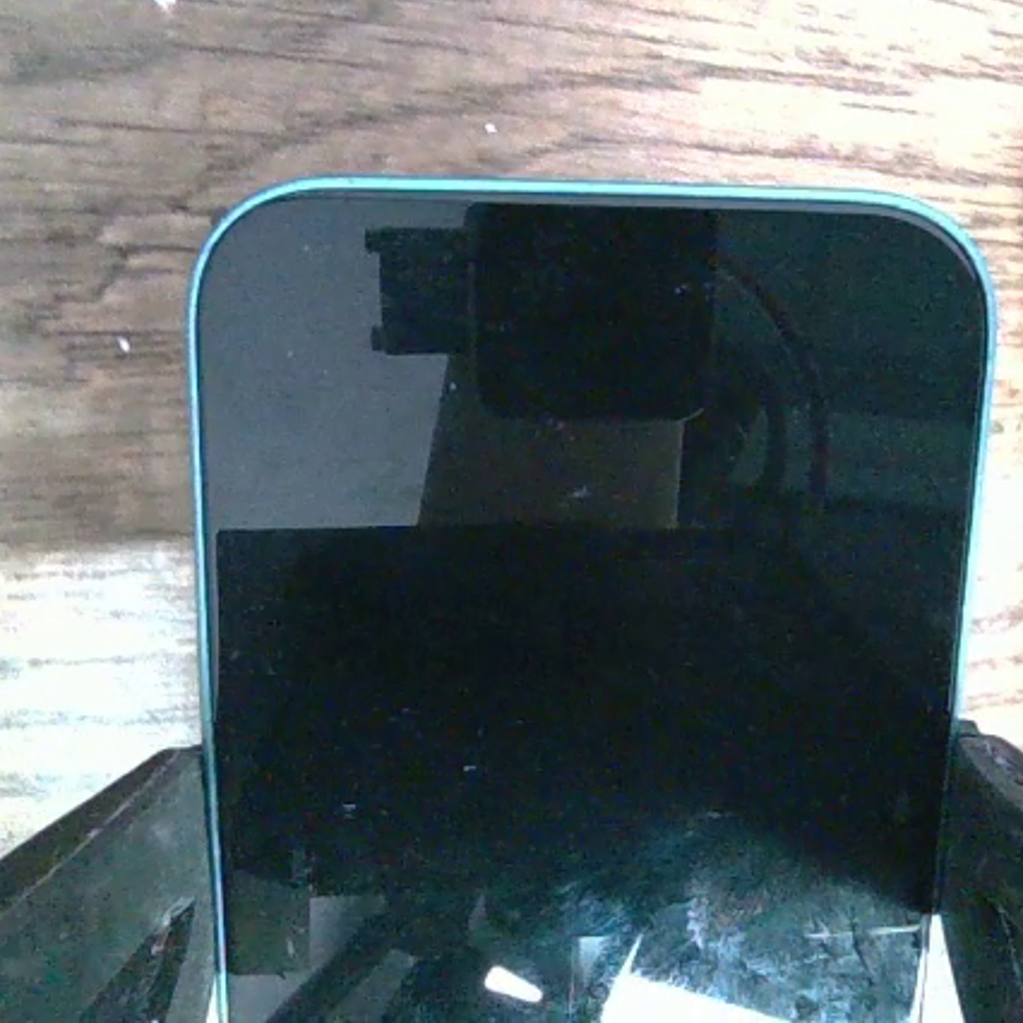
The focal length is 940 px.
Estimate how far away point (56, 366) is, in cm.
11.1
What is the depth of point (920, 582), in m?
0.086
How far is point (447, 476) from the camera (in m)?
0.082
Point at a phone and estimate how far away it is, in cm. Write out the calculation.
Position in the image: (589, 481)
Edge pixels: (202, 601), (963, 595)
Size in the image = sqrt((963 - 202)**2 + (601 - 595)**2) = 761 px
True size ~ 6.8 cm
Distance = focal length * true size / size in the image = 940 * 6.8 / 761 = 8.4 cm
